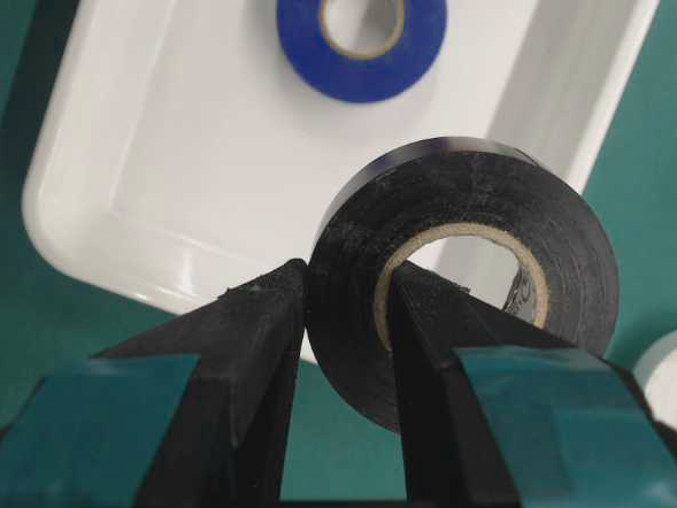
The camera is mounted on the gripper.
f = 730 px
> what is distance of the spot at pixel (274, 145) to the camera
It's roughly 35.0 cm from the lens.
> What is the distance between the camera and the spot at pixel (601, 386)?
9.2 cm.
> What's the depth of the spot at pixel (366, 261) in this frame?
I'd estimate 15.1 cm.
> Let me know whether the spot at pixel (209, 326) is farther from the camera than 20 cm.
no
